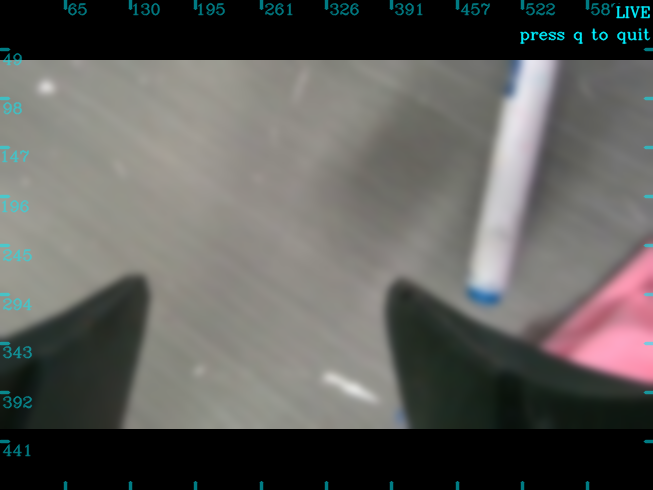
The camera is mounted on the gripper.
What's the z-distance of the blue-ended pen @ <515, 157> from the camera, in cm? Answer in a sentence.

The range from the camera to the blue-ended pen @ <515, 157> is 18.6 cm.

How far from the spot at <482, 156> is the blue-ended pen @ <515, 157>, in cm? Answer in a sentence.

The estimated distance from the spot at <482, 156> to the blue-ended pen @ <515, 157> is 1.8 cm.

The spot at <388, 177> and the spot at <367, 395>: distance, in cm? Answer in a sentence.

A string stretched from the spot at <388, 177> to the spot at <367, 395> would measure 11.1 cm.

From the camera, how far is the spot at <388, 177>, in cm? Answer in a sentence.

The z-distance from the camera to the spot at <388, 177> is 21.6 cm.

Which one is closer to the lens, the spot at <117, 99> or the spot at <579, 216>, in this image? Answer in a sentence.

Of the spot at <117, 99> and the spot at <579, 216>, nearest the camera position is the spot at <579, 216>.

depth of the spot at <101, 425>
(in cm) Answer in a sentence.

The depth of the spot at <101, 425> is 10.8 cm.

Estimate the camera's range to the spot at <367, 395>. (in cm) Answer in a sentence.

The camera is separated from the spot at <367, 395> by 25.1 cm.

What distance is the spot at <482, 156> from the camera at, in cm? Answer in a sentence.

In this image, the depth of the spot at <482, 156> is roughly 20.2 cm.

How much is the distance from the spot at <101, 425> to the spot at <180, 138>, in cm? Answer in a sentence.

As the crow flies, the spot at <101, 425> to the spot at <180, 138> is 16.5 cm.

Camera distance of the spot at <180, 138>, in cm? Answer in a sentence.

In camera coordinates, the spot at <180, 138> has a depth of 24.0 cm.

